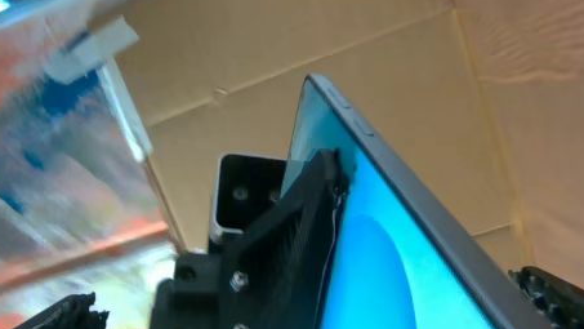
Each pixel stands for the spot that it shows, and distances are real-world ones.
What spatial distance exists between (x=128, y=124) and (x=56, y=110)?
0.16 metres

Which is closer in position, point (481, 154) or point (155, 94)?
point (481, 154)

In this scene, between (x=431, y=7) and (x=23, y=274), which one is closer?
(x=431, y=7)

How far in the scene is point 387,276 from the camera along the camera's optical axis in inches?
3.25

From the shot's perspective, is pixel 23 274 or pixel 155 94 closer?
pixel 155 94

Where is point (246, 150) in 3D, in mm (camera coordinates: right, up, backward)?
(-83, 26, -768)

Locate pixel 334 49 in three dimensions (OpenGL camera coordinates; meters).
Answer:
(0.073, 0.197, -0.717)

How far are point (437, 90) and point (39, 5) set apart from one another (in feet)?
2.46

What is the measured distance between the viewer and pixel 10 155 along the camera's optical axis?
33.37 inches

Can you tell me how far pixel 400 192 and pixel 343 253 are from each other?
0.094ft

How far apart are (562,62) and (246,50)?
0.48 metres

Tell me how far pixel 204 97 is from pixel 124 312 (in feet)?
1.59

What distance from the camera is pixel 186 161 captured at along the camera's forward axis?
2.580ft

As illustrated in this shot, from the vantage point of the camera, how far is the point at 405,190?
8.0 cm

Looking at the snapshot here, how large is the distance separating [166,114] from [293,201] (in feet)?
2.33

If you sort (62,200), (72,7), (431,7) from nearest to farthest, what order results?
(431,7), (72,7), (62,200)

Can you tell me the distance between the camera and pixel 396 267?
0.261ft

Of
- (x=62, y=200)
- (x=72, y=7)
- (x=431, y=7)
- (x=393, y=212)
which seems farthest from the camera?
(x=62, y=200)

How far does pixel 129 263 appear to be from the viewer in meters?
0.85

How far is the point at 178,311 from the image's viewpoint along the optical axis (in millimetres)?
151

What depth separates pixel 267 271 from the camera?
0.421 feet

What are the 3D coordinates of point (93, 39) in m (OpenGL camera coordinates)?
(-0.371, 0.234, -0.773)

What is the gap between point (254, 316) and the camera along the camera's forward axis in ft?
0.40
